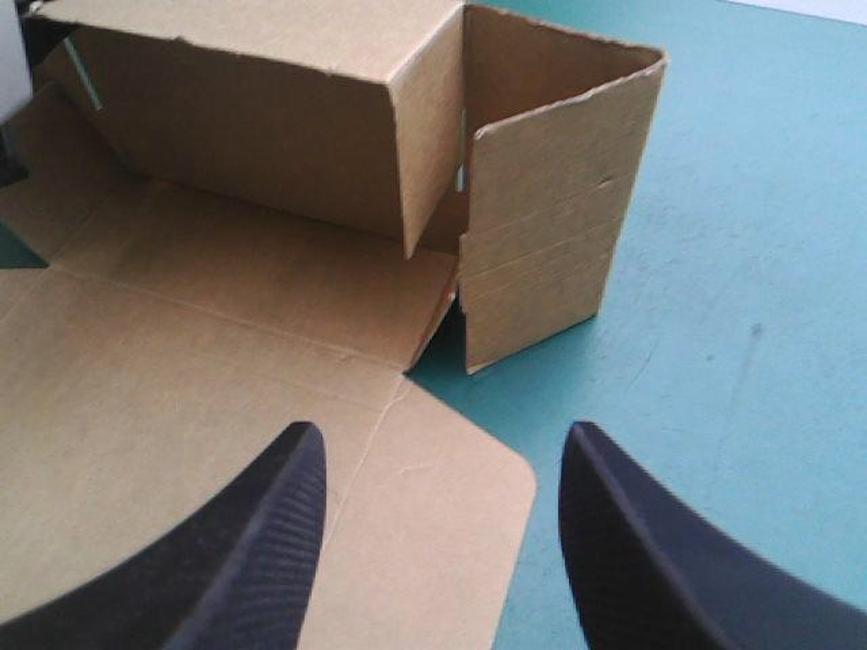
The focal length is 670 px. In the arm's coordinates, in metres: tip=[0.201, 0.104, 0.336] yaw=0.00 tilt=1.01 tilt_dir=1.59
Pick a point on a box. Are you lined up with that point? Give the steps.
Box: pixel (245, 367)
Spot straight below the gripper: below the picture
Gap right in the picture ~ -0.127 m
Gap up in the picture ~ 0.171 m
Picture right, in the arm's axes = (cos(yaw), sin(yaw)) = (cos(0.00), sin(0.00)) = (1.000, 0.000)
Picture up, in the arm's axes = (-sin(yaw), cos(yaw)) = (0.000, 1.000)
Move = gap right * picture right + gap up * picture up = -0.127 * (1.000, 0.000) + 0.171 * (0.000, 1.000) = (-0.127, 0.171) m
New position = tip + move = (0.201, 0.104) + (-0.127, 0.171) = (0.074, 0.275) m
Length of the move = sqrt((-0.127)**2 + 0.171**2) = 0.213 m
Lined up (within 0.02 m)? 0.213 >= 0.02, so no
